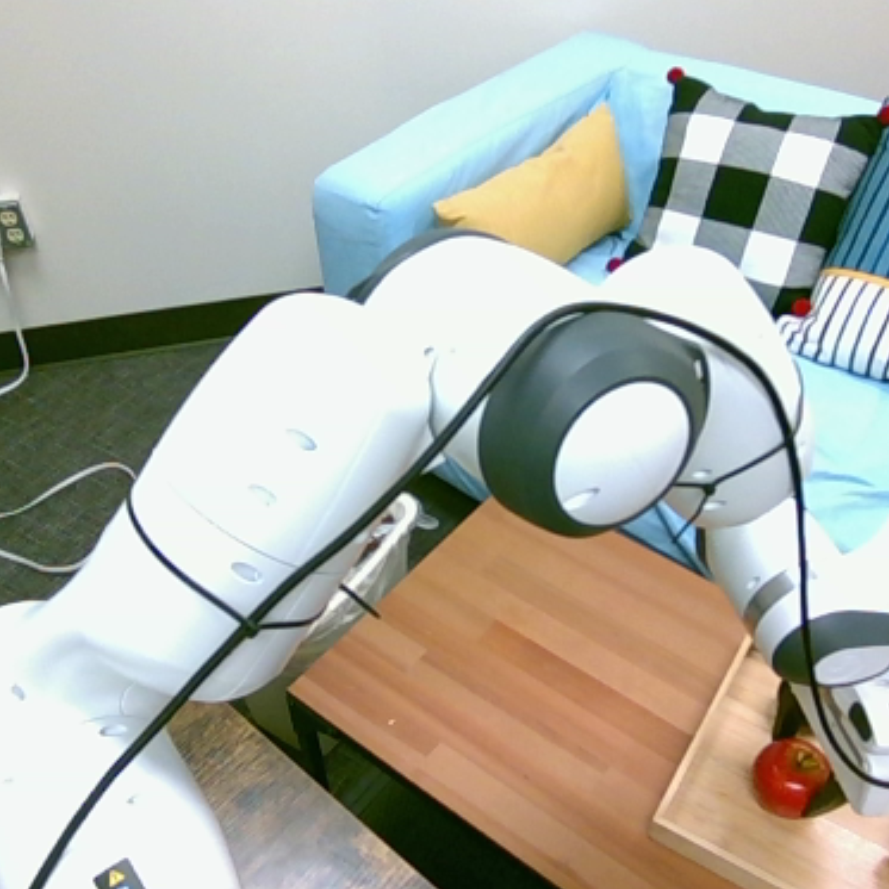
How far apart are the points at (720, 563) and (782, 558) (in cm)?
5.4
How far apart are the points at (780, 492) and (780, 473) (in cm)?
1.6
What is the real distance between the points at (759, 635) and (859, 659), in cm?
7.2
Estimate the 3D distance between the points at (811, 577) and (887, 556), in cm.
5.6
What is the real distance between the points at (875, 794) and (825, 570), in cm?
21.3
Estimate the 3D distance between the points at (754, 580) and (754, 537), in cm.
3.7
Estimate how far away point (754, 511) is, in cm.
55.1
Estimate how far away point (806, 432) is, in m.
0.53
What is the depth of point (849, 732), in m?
0.82
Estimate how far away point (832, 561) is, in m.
0.71
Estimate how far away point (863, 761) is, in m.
0.80
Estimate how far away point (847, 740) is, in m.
0.82
